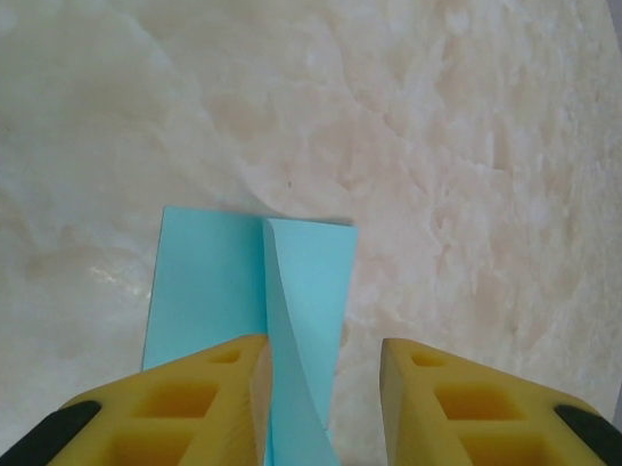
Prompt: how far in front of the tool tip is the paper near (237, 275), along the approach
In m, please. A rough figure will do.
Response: 0.08 meters

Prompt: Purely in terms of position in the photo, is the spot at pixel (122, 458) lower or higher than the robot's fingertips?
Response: lower

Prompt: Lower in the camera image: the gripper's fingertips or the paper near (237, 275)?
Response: the gripper's fingertips

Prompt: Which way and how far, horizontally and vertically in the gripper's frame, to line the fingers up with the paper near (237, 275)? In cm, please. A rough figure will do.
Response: left by 4 centimeters, down by 4 centimeters

